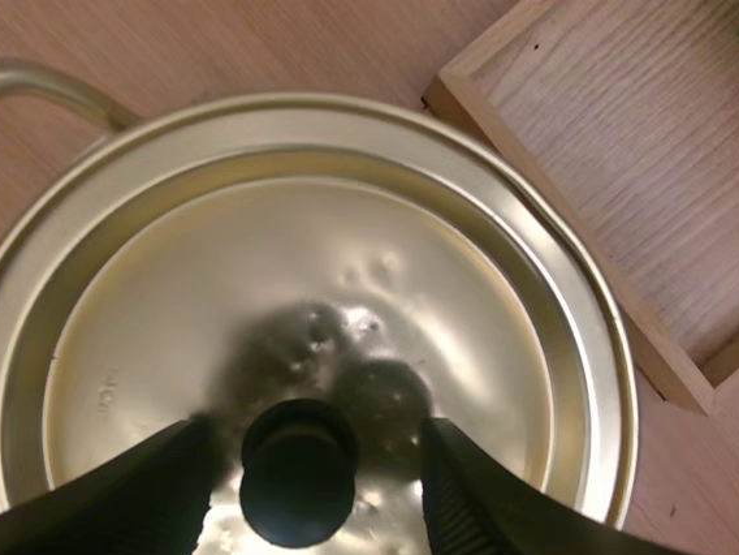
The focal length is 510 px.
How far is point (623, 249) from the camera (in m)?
0.196
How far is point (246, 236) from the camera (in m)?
0.124
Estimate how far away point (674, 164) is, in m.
0.194
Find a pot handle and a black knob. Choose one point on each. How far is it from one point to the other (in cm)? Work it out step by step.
Pot handle: at (7, 90), depth ≈ 10.2 cm
Black knob: at (299, 472), depth ≈ 10.7 cm
Difference across the image ≈ 9.9 cm
Depth difference = 10.7 - 10.2 = 0.5 cm
Straight-line distance = √(difference across the image² + depth difference²) = √(9.9² + 0.5²) = 9.9 cm
